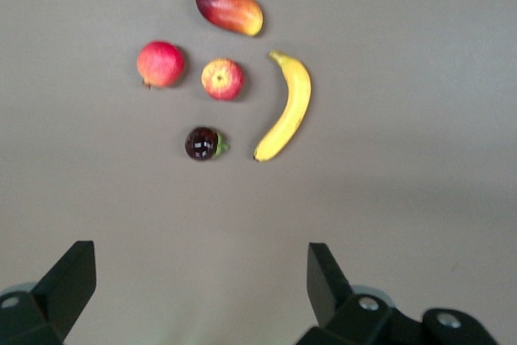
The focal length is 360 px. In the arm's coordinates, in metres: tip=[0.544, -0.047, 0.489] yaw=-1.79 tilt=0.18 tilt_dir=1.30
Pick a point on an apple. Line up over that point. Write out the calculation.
Apple: pixel (224, 78)
Spot straight below the gripper: (265, 140)
Gap right in the image ≈ -0.064 m
Gap up in the image ≈ 0.104 m
Image right, in the arm's axes = (cos(yaw), sin(yaw)) = (cos(-1.79), sin(-1.79)) = (-0.217, -0.976)
Image up, in the arm's axes = (-sin(yaw), cos(yaw)) = (0.976, -0.217)
Move = gap right × image right + gap up × image up = -0.064 × (-0.217, -0.976) + 0.104 × (0.976, -0.217) = (0.115, 0.040) m
Goal = tip + move = (0.544, -0.047) + (0.115, 0.040) = (0.659, -0.007) m
Distance to move = √(0.115² + 0.040²) = 0.122 m
Lined up to begin with (within 0.02 m)? 0.122 ≥ 0.02, so no
